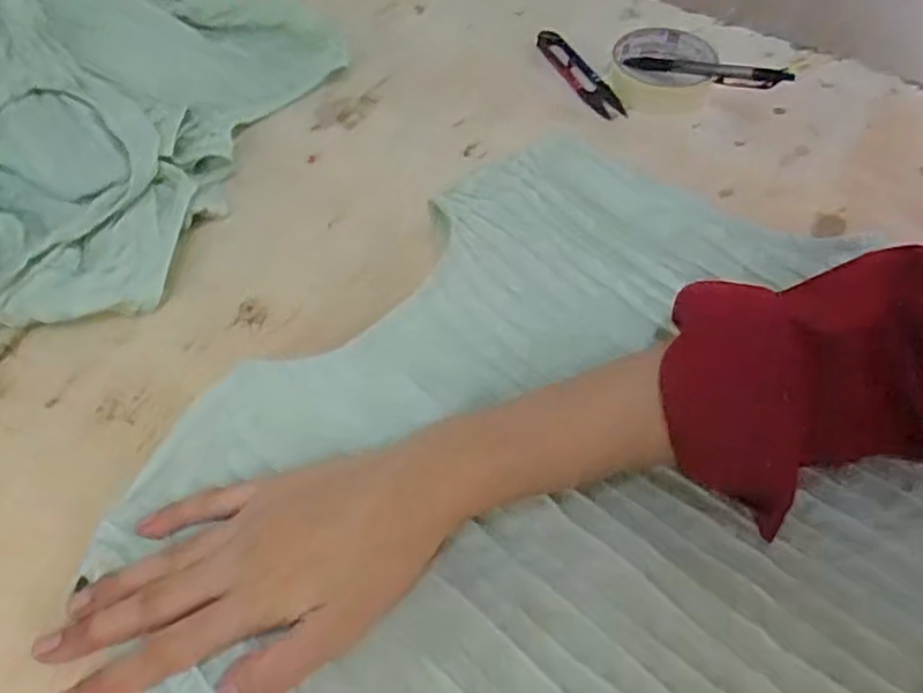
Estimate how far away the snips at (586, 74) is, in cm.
60.3
